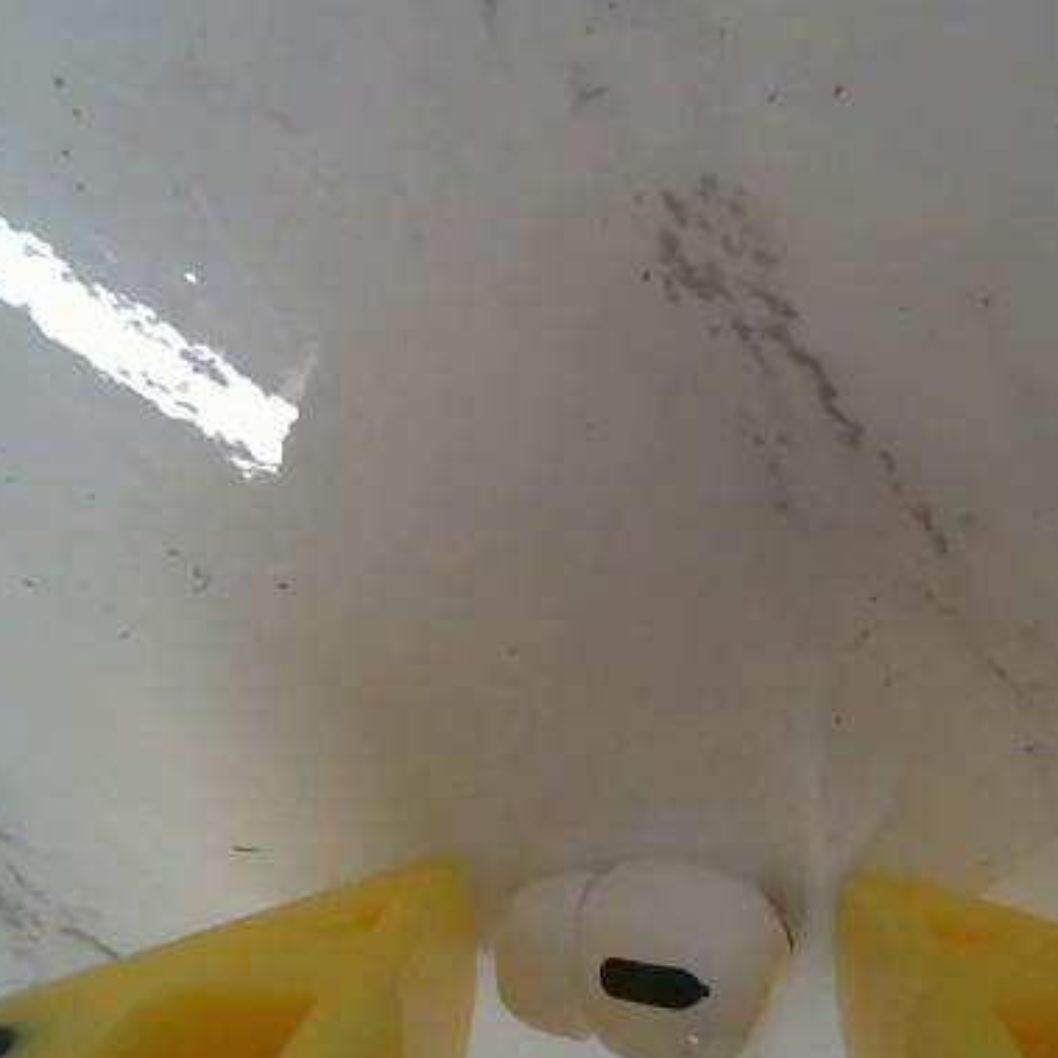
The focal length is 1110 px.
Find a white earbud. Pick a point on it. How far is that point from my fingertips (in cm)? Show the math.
Where the fingertips would meet: at (658, 912), depth ≈ 9.3 cm
White earbud: at (649, 956), depth ≈ 8.6 cm
Ahead = object depth - fingertip depth = 8.6 - 9.3 = -0.7 cm
Right of the fingertips ≈ -0.1 cm
Down from the fingertips ≈ 0.0 cm
Total distance = sqrt(ahead^2 + right^2 + down^2) = sqrt((-0.7)^2 + (-0.1)^2 + 0.0^2) = 0.7 cm
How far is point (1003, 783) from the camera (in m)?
0.085
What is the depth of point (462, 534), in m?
0.076
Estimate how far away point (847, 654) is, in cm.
8.0
